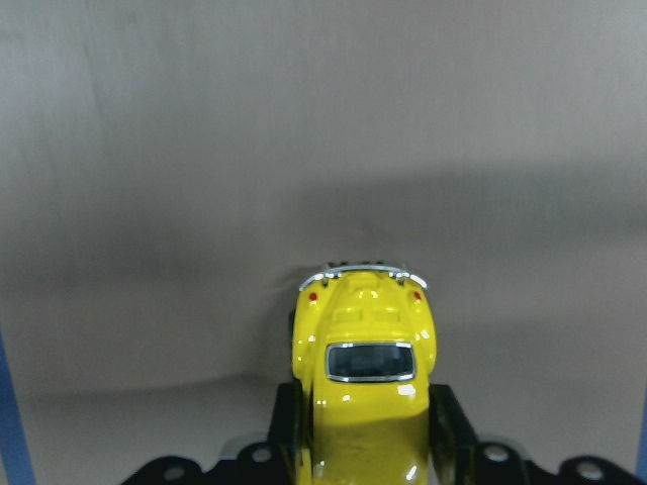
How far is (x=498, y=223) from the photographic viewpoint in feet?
0.512

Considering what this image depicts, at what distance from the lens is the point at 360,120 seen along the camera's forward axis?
147 mm

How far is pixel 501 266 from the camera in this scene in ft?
0.522

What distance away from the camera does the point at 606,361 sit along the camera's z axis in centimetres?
16.9

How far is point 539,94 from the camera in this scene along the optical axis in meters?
0.147

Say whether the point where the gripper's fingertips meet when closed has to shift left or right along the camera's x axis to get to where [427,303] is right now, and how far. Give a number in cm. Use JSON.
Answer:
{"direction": "right", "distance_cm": 2.0}

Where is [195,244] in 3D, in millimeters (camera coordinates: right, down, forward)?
(-43, 0, 153)

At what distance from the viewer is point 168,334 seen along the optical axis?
159 mm

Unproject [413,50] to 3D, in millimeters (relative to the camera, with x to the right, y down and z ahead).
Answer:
(27, -59, 143)

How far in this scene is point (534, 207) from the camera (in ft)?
0.510

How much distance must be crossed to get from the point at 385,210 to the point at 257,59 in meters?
0.062

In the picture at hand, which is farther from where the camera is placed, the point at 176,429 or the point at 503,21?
the point at 176,429

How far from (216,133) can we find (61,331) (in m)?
0.085

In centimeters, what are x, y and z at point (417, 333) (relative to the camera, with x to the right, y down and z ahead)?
(2.7, 2.7, 14.1)

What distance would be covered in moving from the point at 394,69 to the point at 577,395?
0.436 ft

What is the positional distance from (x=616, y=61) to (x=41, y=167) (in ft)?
0.599

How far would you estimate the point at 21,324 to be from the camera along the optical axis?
15.6 cm

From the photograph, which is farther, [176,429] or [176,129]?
[176,429]

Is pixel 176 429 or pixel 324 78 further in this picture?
pixel 176 429

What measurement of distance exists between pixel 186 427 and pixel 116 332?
4.2 centimetres

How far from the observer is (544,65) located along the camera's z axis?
146 mm

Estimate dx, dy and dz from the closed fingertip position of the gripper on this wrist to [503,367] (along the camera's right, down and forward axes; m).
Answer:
(0.051, -0.014, 0.007)

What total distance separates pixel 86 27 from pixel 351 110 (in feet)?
0.269

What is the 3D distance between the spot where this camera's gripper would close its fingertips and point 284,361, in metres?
0.032
